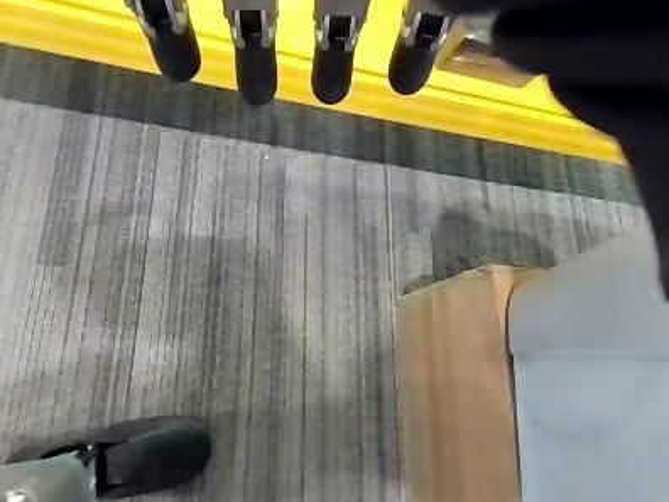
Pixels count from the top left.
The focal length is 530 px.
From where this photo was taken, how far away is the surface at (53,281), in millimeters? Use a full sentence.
From the lens, the surface at (53,281) is about 518 millimeters away.

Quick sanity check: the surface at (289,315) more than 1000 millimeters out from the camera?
No

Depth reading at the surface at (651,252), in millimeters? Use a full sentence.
The surface at (651,252) has a depth from the camera of 402 millimeters.

